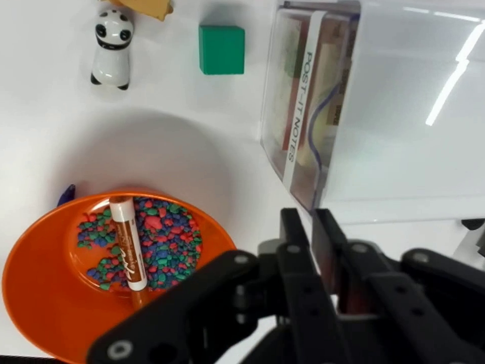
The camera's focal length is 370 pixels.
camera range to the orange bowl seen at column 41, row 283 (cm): 31
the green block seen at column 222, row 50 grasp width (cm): 3
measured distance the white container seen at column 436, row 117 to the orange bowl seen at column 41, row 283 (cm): 31
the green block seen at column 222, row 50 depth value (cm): 26
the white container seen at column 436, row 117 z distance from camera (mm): 193
